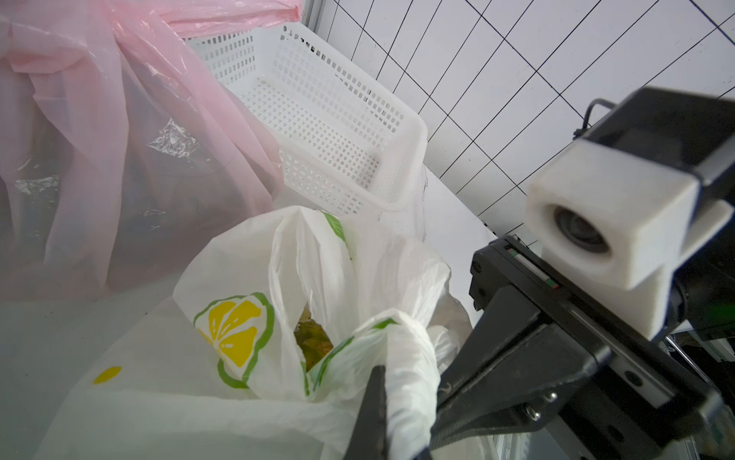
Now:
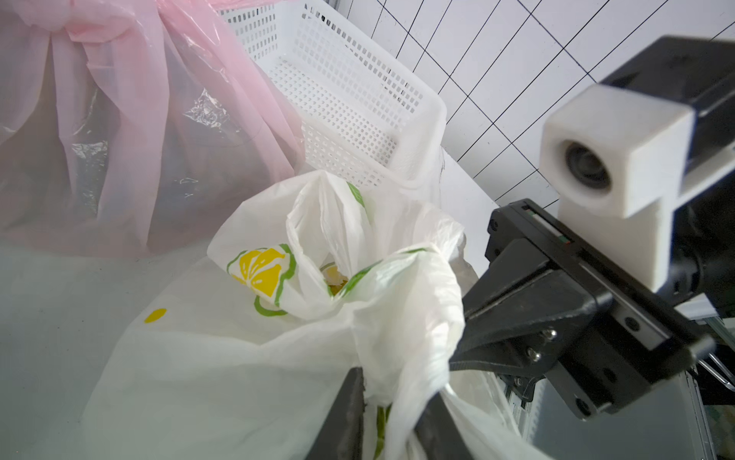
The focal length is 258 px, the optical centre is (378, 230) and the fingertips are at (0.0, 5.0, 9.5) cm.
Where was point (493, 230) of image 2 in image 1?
[476, 272]
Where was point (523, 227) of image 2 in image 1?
[507, 272]
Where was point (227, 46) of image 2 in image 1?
[195, 75]
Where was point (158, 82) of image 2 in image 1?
[115, 114]
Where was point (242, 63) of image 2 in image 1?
[213, 91]
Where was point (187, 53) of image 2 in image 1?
[150, 81]
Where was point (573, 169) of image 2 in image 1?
[563, 228]
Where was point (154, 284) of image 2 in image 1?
[113, 327]
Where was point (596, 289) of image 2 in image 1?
[592, 344]
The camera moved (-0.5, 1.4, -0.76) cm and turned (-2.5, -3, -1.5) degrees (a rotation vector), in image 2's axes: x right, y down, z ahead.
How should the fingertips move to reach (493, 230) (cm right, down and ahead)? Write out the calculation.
In image 1: (476, 272)
Lens distortion: small, but non-square pixels can throw off triangulation
Depth ≈ 17.0 cm
Right of the camera = (x − centre x) × depth ÷ focal length = (493 − 378) × 17.0 ÷ 258 = 7.6 cm
Down from the camera = (y − centre y) × depth ÷ focal length = (230 − 230) × 17.0 ÷ 258 = 0.0 cm
From the fingertips = (right, down, depth) − fingertips = (7.6, 0.0, 17.0) − (0.0, 5.0, 9.5) = (7.6, -5.0, 7.5) cm
If I closed now, would that point be between the fingertips? no
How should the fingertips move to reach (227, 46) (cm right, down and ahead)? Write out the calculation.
In image 1: (195, 75)
Lens distortion: small, but non-square pixels can throw off triangulation
Depth ≈ 19.2 cm
Right of the camera ≈ -11.3 cm
Down from the camera ≈ -12.9 cm
From the fingertips = (right, down, depth) − fingertips = (-11.3, -12.9, 19.2) − (0.0, 5.0, 9.5) = (-11.3, -17.9, 9.7) cm
If I closed now, would that point be between the fingertips? no
